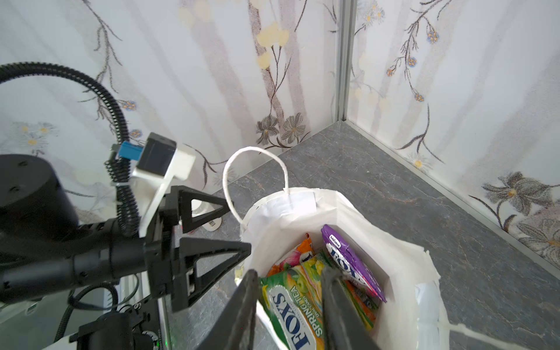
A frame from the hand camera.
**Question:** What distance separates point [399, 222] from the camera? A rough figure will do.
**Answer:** I'd estimate 49 centimeters.

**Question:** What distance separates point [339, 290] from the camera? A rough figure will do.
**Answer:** I'd estimate 8 centimeters.

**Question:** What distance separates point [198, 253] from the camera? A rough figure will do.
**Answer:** I'd estimate 19 centimeters.

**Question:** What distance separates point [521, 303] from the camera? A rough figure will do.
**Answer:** I'd estimate 36 centimeters.

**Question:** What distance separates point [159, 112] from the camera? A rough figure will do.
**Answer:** I'd estimate 46 centimeters.

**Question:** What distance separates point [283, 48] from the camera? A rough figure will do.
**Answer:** I'd estimate 52 centimeters.

